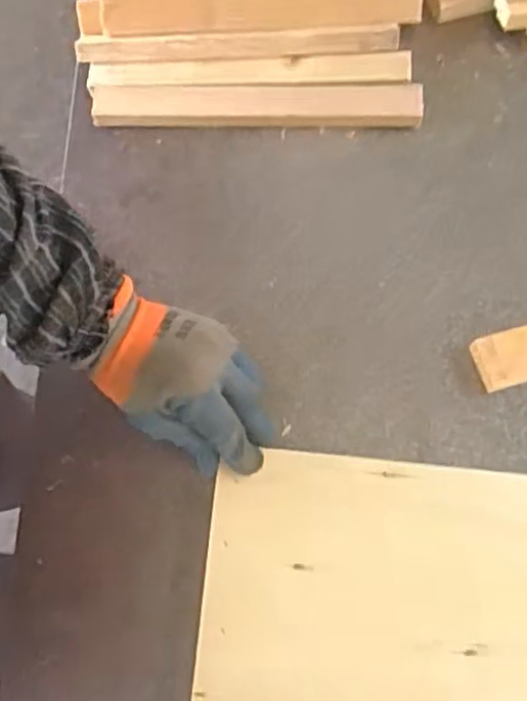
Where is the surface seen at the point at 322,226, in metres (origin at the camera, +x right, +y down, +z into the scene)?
(0.050, -0.104, 0.580)

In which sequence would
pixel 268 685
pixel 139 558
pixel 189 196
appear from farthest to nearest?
pixel 189 196, pixel 139 558, pixel 268 685

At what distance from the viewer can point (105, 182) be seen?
60.3 centimetres

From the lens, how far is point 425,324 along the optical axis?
0.554 meters

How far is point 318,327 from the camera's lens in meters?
0.554

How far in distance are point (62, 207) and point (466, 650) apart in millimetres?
399

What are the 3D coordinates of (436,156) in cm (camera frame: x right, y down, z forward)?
(14.8, -16.6, 59.5)

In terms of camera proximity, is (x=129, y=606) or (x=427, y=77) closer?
(x=129, y=606)

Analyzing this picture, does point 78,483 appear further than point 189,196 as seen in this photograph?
No

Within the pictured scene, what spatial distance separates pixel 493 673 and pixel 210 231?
39.0cm

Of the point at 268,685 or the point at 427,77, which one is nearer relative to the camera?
the point at 268,685

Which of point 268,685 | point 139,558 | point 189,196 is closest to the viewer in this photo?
point 268,685

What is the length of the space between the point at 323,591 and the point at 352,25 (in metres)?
0.469

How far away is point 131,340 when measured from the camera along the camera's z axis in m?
0.464

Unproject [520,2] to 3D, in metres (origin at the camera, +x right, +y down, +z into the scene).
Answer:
(0.222, -0.301, 0.599)

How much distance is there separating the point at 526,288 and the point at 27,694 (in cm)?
48.4

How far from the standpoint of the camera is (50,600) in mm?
509

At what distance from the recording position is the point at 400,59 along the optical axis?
0.597m

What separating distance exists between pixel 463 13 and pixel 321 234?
0.848ft

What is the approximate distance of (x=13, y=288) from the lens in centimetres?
40.7

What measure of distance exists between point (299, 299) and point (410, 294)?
8.9cm

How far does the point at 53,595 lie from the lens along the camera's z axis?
51.0cm

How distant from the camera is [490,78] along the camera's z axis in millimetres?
628
